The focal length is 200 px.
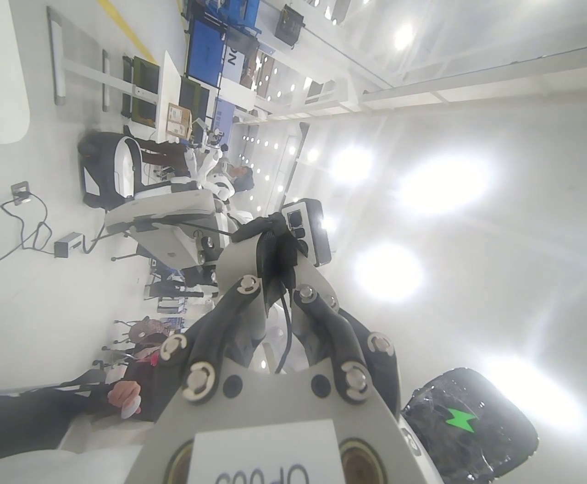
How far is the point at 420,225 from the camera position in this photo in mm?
3250

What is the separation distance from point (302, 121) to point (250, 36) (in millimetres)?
2449

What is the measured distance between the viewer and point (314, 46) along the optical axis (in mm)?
4551

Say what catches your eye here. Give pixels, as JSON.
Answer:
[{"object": "zip tie", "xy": [286, 316]}]

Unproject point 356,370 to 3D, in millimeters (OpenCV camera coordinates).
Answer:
(23, 40, 64)

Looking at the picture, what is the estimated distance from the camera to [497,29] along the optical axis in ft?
9.289

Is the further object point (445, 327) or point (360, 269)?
point (360, 269)

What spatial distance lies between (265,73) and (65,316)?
7033 millimetres

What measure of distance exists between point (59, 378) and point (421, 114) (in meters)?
6.059

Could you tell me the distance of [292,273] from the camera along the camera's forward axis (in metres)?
0.108

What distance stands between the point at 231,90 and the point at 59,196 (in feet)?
16.885

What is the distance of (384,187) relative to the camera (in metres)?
3.932

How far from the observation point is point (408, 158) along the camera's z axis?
11.940 ft

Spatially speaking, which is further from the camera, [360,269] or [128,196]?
[360,269]

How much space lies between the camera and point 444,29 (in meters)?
3.483

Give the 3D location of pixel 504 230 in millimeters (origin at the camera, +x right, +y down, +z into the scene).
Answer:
(2651, -116, 2440)

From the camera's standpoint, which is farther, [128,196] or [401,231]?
[401,231]

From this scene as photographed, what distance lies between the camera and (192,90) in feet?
8.219
